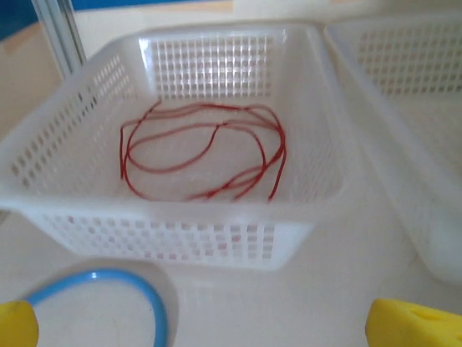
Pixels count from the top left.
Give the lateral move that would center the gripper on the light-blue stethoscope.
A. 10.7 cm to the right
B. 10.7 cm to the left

B.

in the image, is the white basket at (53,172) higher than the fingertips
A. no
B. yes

B.

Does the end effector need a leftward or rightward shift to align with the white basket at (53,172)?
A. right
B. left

B.

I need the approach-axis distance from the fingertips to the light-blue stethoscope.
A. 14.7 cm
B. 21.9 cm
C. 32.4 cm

A.

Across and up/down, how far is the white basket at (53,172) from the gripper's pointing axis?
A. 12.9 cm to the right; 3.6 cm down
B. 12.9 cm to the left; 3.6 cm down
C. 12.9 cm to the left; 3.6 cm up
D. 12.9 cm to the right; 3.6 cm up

B.

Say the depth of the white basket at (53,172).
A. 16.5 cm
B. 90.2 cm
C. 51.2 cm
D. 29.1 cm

D.

